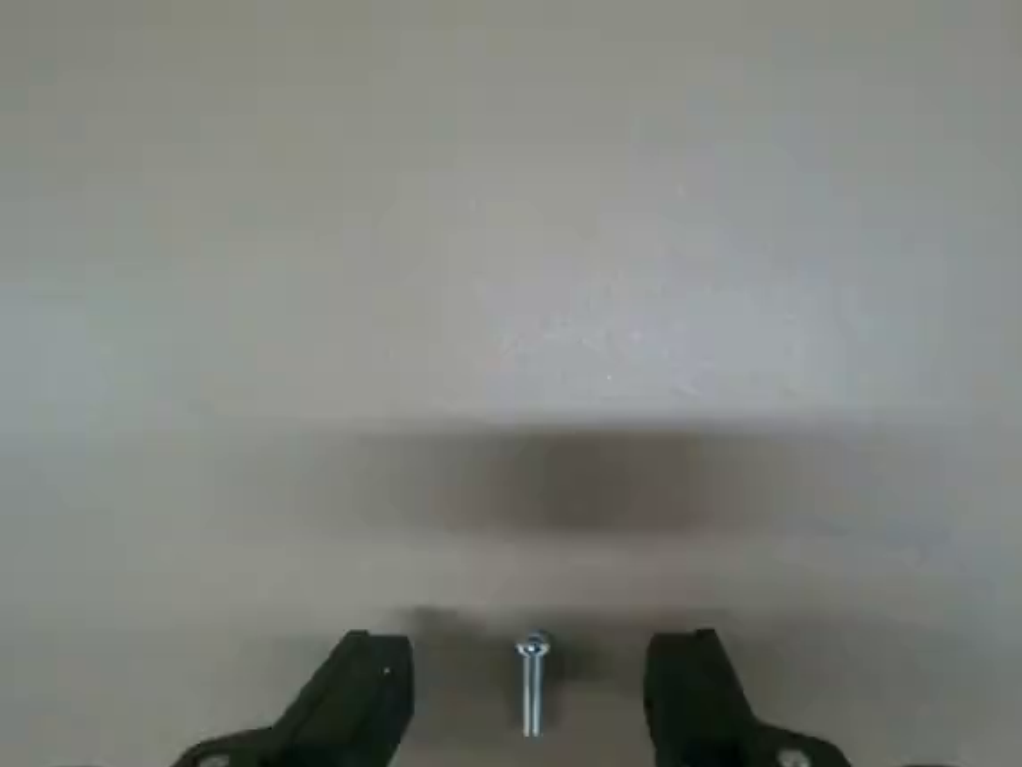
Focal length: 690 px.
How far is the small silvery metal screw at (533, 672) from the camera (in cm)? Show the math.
Actual span ≈ 3.0 cm
Opposite edges: (533, 632), (533, 737)
Span in pixels = 737 - 632 = 105 px
Depth = focal length × actual span / span in pixels = 690 × 3.0 / 105 = 19.7 cm
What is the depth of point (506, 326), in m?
0.186
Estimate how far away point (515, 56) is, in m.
0.183
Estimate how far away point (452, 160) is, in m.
0.185
